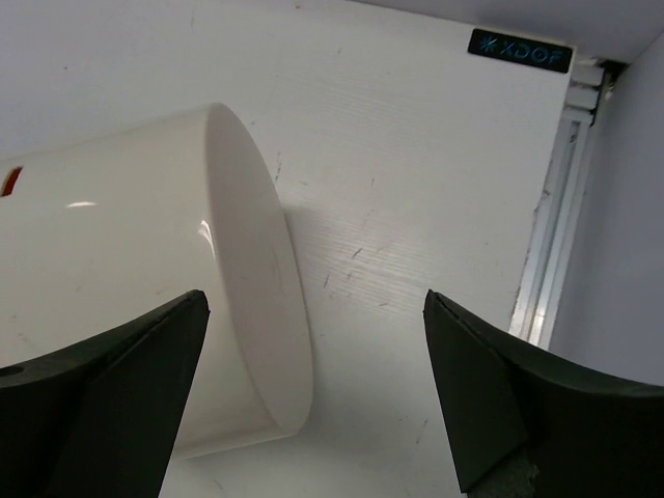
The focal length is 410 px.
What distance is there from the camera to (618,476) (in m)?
0.055

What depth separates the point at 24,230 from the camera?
19.5cm

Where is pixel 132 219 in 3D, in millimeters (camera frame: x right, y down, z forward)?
(-95, -17, 191)

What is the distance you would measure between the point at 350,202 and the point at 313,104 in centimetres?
12.5

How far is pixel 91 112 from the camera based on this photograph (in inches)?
19.47

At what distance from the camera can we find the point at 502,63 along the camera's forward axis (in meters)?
0.443

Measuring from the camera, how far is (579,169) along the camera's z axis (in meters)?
0.439

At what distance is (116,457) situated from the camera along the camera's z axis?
0.088 meters

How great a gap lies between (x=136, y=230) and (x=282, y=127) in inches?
12.01

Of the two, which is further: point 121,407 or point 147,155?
point 147,155

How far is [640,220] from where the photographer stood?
1.097 feet

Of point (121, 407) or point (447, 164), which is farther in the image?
point (447, 164)

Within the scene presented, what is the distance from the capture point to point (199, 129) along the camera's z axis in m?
0.208

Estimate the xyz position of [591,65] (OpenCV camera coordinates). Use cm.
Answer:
(28.9, -21.1, 44.7)

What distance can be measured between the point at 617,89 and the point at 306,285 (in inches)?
15.94

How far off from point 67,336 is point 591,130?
1.694 feet

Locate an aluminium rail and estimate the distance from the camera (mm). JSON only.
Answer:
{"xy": [550, 239], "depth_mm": 423}

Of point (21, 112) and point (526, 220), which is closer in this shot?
point (526, 220)
